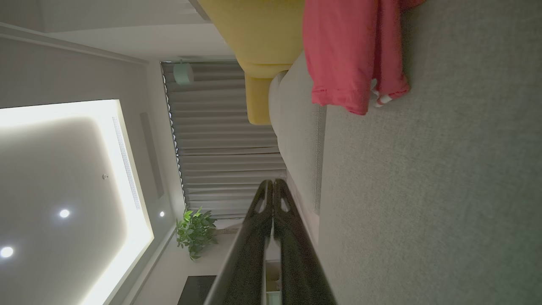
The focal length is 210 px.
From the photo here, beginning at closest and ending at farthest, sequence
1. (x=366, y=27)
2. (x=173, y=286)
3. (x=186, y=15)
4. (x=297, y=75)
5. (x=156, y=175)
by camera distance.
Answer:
(x=366, y=27), (x=297, y=75), (x=186, y=15), (x=173, y=286), (x=156, y=175)

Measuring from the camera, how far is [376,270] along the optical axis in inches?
7.83

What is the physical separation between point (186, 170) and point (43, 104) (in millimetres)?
2325

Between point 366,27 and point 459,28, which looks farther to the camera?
point 366,27

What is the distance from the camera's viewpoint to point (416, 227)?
14.9cm

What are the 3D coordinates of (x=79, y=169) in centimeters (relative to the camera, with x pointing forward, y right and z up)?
(228.1, -216.2, 0.2)

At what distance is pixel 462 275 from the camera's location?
116mm

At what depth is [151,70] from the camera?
3261 mm

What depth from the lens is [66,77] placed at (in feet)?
6.330

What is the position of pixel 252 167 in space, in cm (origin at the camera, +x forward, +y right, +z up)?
(396.1, -36.7, 3.6)

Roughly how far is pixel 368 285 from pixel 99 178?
3273 millimetres

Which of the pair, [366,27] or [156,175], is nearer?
[366,27]

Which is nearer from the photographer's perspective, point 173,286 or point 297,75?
point 297,75

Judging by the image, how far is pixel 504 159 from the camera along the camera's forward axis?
0.094m

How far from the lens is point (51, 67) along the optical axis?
5.791ft

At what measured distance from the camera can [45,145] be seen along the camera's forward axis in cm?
188.7

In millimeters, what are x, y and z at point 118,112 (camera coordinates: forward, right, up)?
(2713, -2019, 759)

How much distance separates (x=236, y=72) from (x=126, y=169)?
2243 mm

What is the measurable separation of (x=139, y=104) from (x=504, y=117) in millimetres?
3847

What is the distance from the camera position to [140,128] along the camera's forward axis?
3.161 meters

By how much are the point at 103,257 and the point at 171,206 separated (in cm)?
158.5

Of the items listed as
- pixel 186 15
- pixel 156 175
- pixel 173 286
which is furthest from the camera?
pixel 156 175

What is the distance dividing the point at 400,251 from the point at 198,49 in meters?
2.863
